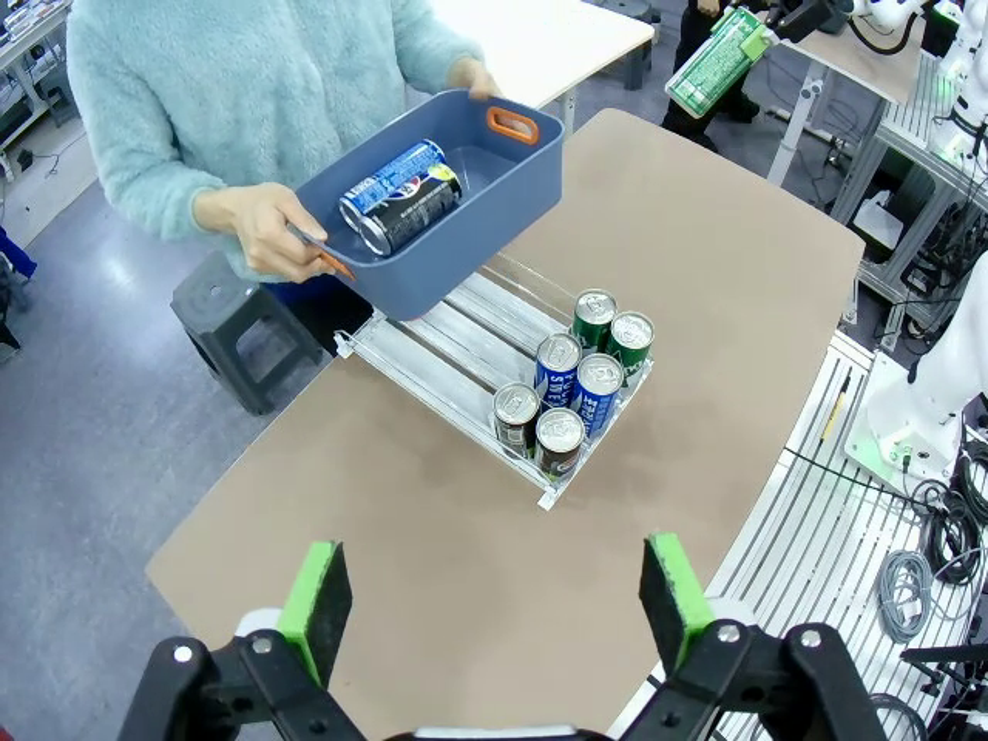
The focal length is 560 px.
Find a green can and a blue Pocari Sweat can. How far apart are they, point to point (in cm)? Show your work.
Green can: pixel (595, 312), depth ≈ 64.2 cm
Blue Pocari Sweat can: pixel (558, 358), depth ≈ 61.5 cm
Difference in the image plane ≈ 7.3 cm
Depth difference = 64.2 - 61.5 = 2.7 cm
Total distance = √(difference in the image plane² + depth difference²) = √(7.3² + 2.7²) = 7.8 cm
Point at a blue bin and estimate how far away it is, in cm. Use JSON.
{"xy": [488, 142], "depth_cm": 72.7}
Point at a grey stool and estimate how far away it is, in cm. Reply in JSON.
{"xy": [218, 304], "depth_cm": 145.3}
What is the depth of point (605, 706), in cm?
56.0
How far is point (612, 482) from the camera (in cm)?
68.9
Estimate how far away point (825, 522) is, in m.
0.773
